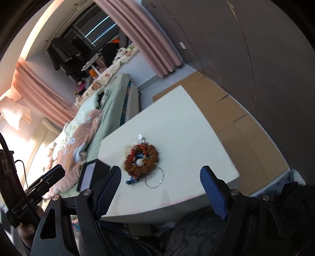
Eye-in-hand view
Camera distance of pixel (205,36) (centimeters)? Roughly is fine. 54 centimeters
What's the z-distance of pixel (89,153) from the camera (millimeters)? 568 millimeters
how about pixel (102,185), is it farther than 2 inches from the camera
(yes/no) Yes
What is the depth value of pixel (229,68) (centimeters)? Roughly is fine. 56 centimeters
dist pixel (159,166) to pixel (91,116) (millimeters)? 757 millimeters
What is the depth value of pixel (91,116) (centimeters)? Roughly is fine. 79 centimeters
